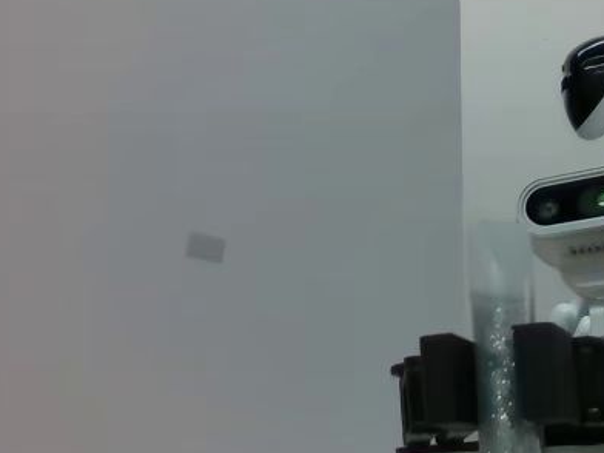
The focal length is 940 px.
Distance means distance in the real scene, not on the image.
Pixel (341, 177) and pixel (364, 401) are 18 centimeters apart.
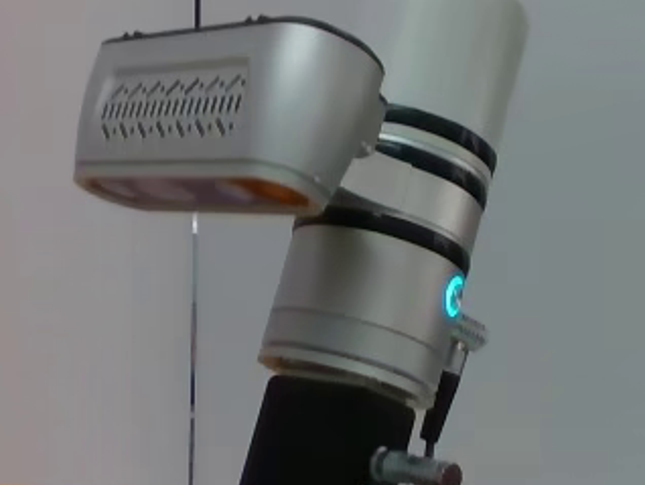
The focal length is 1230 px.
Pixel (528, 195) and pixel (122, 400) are 31 centimeters apart.
